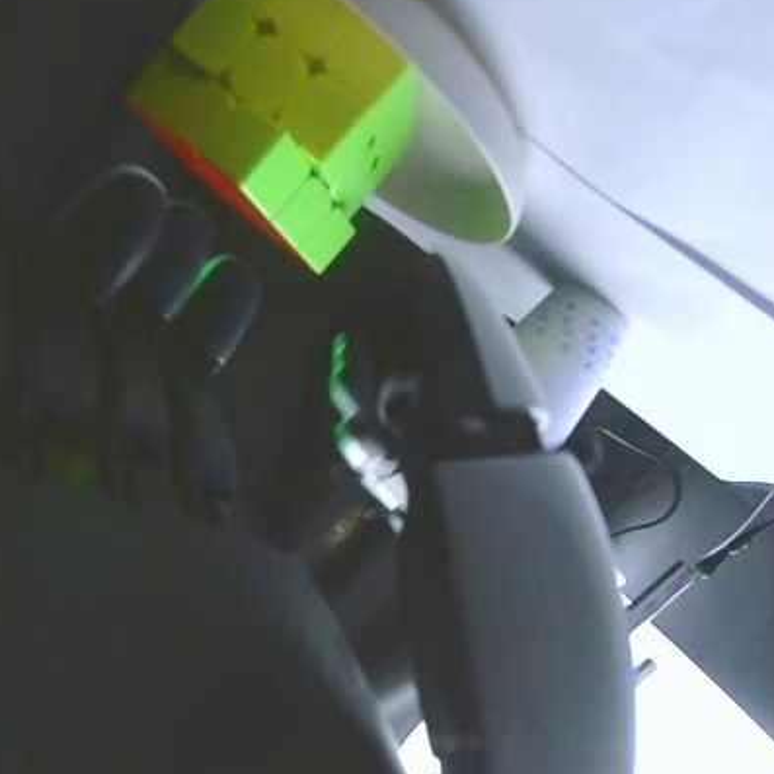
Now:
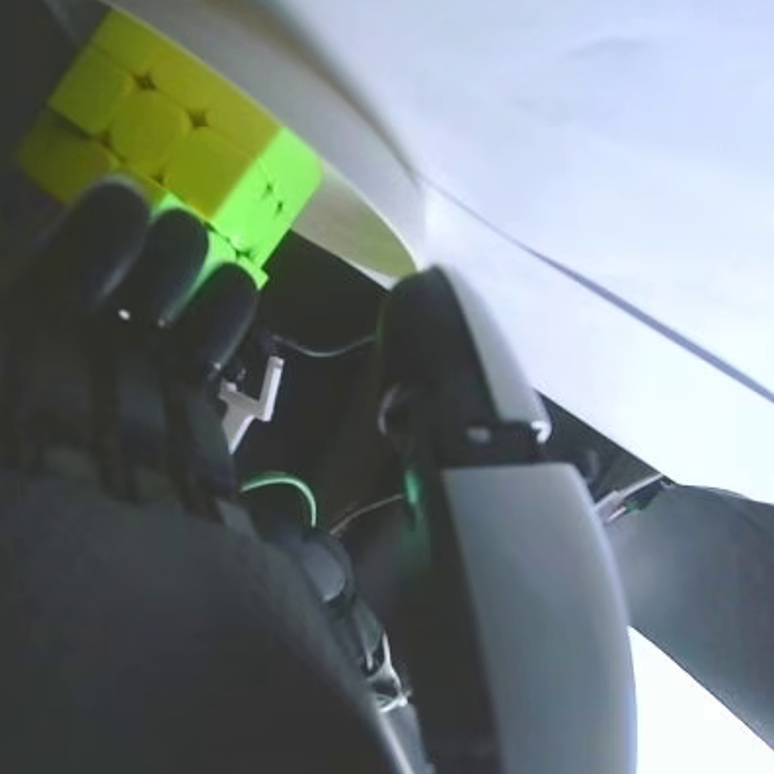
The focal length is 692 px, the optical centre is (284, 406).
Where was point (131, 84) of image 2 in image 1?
[253, 28]
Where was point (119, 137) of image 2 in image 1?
[238, 78]
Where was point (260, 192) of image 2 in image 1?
[365, 142]
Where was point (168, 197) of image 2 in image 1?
[284, 139]
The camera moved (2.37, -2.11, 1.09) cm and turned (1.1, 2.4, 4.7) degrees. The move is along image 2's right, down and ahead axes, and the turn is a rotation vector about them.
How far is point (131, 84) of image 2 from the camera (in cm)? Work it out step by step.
In image 1: (253, 28)
Lens distortion: too large to triangulate
Depth ≈ 26.3 cm
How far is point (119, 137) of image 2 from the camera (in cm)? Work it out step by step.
In image 1: (238, 78)
Lens distortion: too large to triangulate
Depth ≈ 26.5 cm
